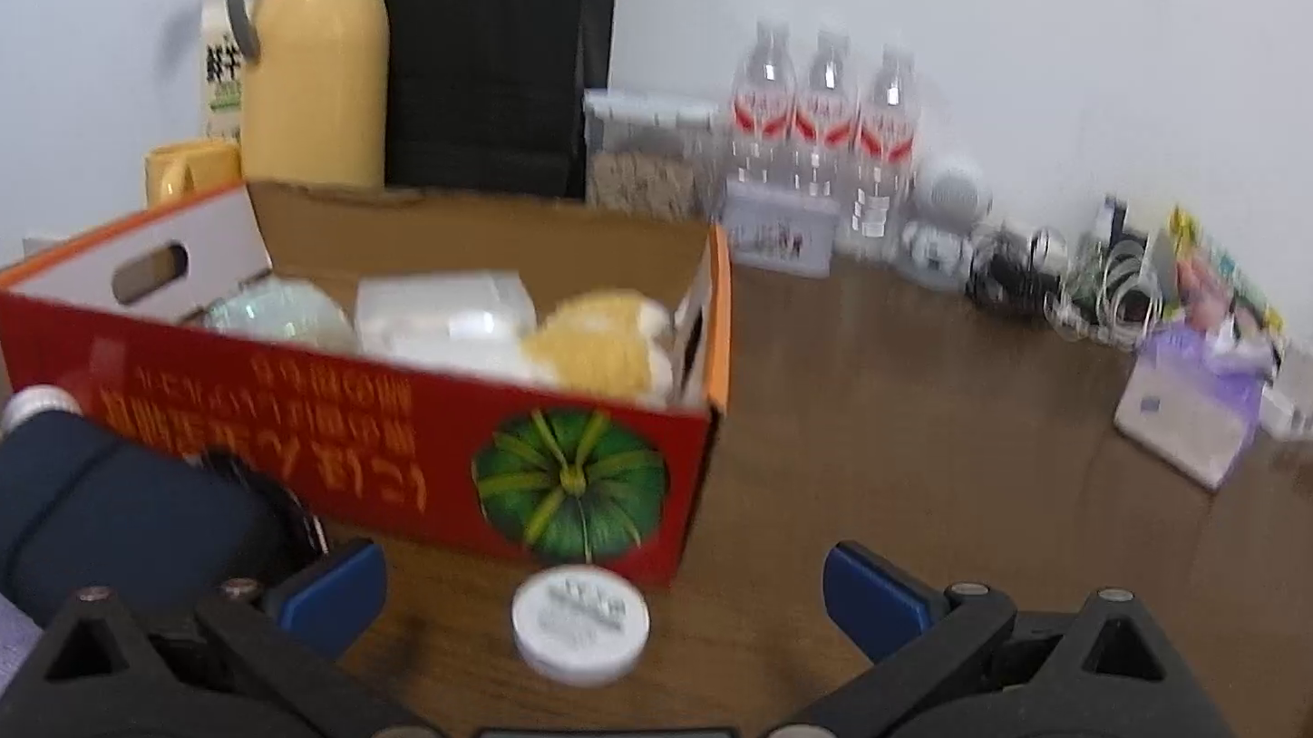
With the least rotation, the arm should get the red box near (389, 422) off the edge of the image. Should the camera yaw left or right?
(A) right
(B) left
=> (A) right
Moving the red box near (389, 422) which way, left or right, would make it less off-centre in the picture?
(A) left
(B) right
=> (B) right
